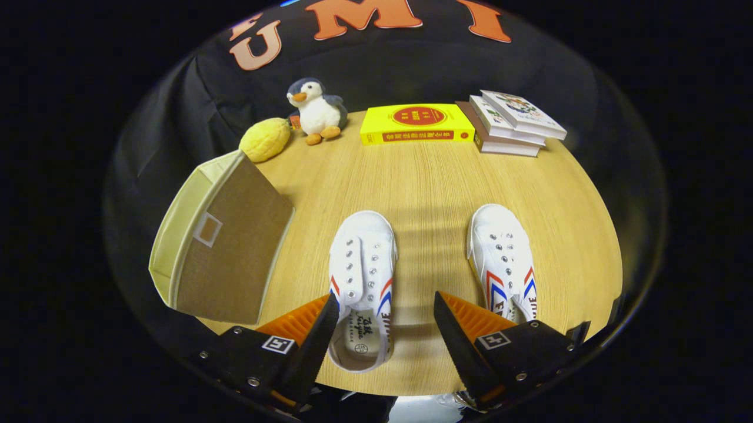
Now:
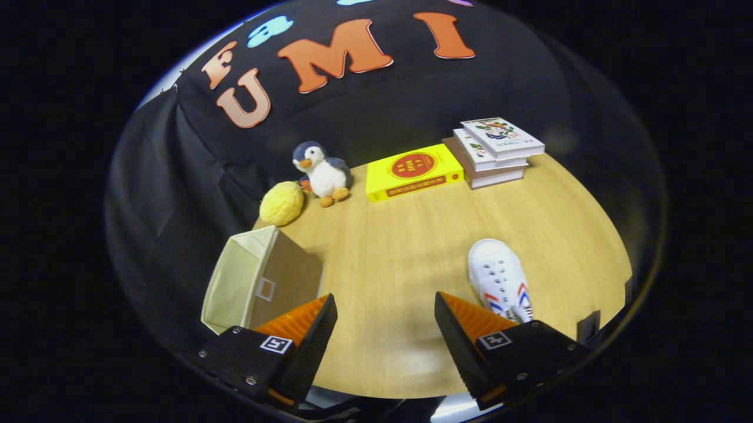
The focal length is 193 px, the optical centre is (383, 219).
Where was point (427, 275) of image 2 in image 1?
[415, 233]
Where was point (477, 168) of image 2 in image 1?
[492, 132]
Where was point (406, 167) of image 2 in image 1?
[410, 115]
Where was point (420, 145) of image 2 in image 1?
[431, 101]
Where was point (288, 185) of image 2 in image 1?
[276, 120]
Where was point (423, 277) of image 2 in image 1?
[411, 235]
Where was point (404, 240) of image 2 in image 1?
[393, 189]
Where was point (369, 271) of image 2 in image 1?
[344, 219]
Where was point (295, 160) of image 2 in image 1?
[289, 93]
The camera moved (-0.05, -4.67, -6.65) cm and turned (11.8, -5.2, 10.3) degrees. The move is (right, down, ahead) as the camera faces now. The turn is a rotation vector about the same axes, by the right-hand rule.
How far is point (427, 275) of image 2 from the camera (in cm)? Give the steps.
Match in image 1: (415, 233)
Lens distortion: too large to triangulate
Depth ≈ 32.1 cm
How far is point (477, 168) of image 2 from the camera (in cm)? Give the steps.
Match in image 1: (492, 132)
Lens distortion: too large to triangulate
Depth ≈ 41.7 cm
